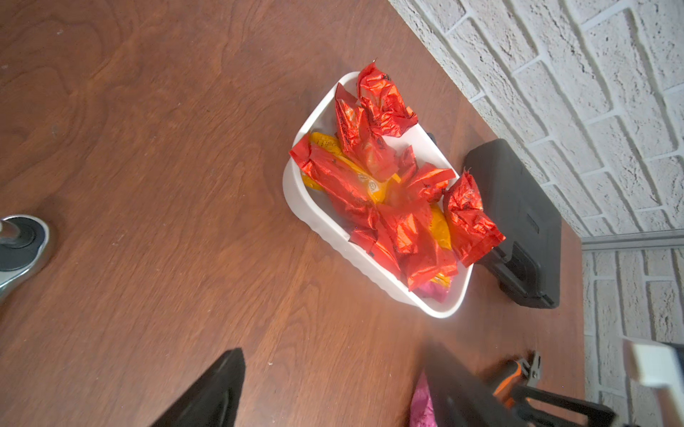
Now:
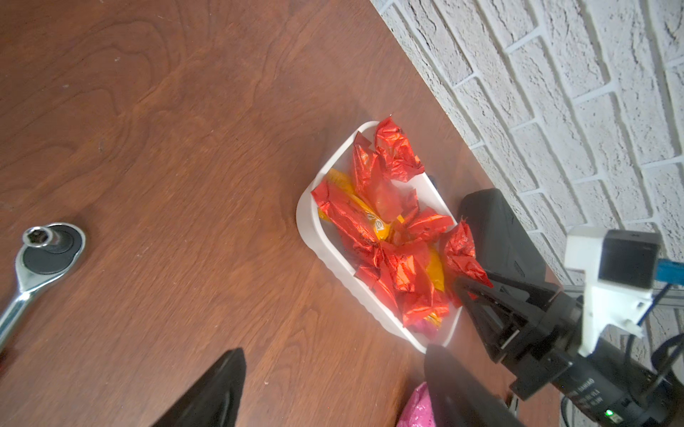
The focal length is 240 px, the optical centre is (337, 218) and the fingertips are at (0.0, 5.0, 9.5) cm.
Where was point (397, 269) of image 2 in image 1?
[396, 231]
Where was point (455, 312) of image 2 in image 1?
[464, 272]
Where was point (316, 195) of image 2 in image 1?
[295, 155]
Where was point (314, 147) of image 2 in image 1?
[295, 112]
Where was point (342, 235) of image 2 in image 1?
[333, 199]
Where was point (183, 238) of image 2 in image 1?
[161, 222]
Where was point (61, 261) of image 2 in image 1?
[25, 255]
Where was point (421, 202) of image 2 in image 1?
[419, 158]
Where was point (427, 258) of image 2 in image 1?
[429, 216]
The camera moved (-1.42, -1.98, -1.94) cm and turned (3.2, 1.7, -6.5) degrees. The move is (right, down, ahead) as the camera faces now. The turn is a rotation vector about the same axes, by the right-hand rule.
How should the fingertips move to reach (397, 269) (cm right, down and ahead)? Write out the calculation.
In image 1: (396, 231)
Lens distortion: small, but non-square pixels can throw off triangulation
Depth ≈ 24.7 cm
Right of the camera ≈ 6.2 cm
Down from the camera ≈ 4.9 cm
From the fingertips = (right, down, depth) - fingertips = (6.2, 4.9, 24.7) - (0.0, 5.0, 9.5) = (6.2, -0.1, 15.2) cm
Would the fingertips close on that exact spot? no
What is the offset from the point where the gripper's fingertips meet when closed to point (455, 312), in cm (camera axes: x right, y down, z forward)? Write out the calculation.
In image 1: (464, 272)
Lens distortion: small, but non-square pixels can throw off triangulation
Depth ≈ 29.9 cm
Right of the camera ≈ 14.7 cm
Down from the camera ≈ 11.0 cm
From the fingertips = (right, down, depth) - fingertips = (14.7, 11.0, 29.9) - (0.0, 5.0, 9.5) = (14.7, 6.0, 20.4) cm
Would the fingertips close on that exact spot? no
